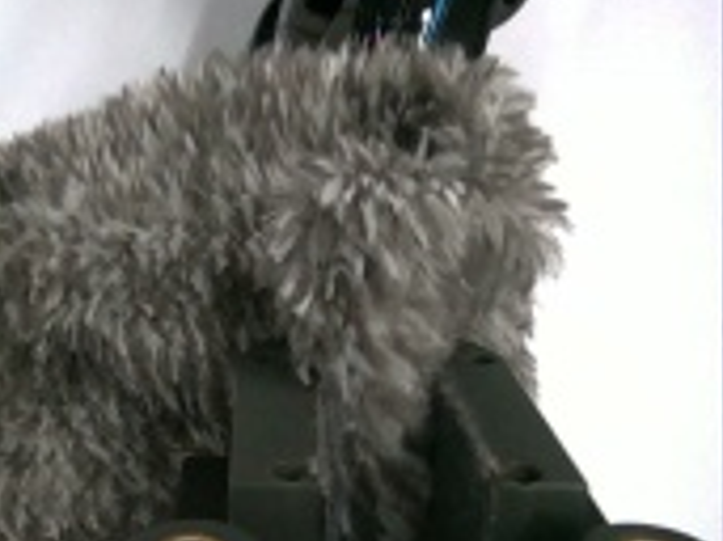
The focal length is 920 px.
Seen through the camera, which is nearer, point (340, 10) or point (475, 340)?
point (475, 340)

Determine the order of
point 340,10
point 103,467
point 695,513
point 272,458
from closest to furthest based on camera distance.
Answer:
point 272,458 → point 103,467 → point 340,10 → point 695,513

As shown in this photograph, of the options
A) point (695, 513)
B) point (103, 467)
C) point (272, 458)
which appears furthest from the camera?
point (695, 513)

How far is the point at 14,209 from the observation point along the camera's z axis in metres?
0.120

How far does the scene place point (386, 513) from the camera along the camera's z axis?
92mm

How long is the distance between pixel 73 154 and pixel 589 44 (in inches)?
6.36

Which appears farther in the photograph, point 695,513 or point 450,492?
point 695,513

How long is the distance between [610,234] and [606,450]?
5.4cm

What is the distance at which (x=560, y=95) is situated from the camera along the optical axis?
0.778 ft

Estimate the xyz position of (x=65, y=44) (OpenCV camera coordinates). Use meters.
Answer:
(-0.062, -0.047, 0.192)

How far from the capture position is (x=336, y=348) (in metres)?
0.095

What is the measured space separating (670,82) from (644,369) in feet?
0.276

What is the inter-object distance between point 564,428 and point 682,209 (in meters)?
0.072

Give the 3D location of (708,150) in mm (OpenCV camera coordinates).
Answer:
(89, -30, 248)

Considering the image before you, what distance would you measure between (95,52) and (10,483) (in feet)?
0.379

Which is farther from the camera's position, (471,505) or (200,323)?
(200,323)

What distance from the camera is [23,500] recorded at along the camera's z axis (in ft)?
0.338

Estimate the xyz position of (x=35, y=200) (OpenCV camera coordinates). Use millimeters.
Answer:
(-44, -9, 123)

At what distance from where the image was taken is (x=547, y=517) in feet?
0.252

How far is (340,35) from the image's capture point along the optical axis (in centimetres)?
16.7

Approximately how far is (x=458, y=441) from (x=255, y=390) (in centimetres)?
2.1

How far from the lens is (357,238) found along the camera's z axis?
0.098 metres

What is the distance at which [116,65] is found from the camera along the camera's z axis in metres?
0.194
